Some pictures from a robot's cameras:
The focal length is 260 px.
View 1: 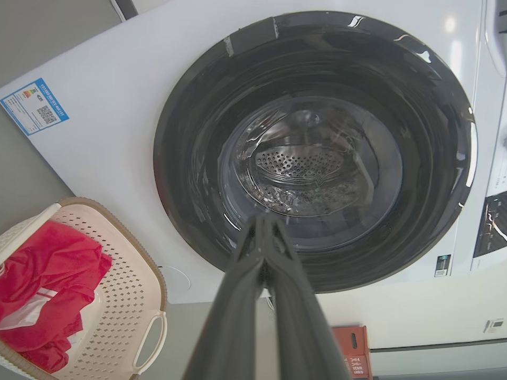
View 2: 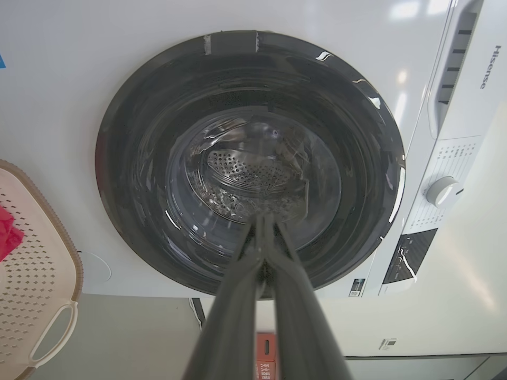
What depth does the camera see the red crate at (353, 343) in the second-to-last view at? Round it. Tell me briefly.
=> 122 centimetres, roughly.
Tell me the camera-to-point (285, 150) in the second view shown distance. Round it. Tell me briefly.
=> It's 41 centimetres away.
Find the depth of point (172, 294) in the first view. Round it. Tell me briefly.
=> About 67 centimetres from the camera.
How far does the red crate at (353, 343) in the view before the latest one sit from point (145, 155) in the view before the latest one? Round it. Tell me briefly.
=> Estimated: 130 centimetres.
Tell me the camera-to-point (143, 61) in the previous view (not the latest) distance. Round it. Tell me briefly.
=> Roughly 34 centimetres from the viewpoint.
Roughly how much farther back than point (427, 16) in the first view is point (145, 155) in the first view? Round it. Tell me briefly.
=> Point (145, 155) in the first view is 16 centimetres farther back.
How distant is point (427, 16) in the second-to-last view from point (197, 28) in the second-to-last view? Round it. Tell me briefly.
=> Looks like 27 centimetres.
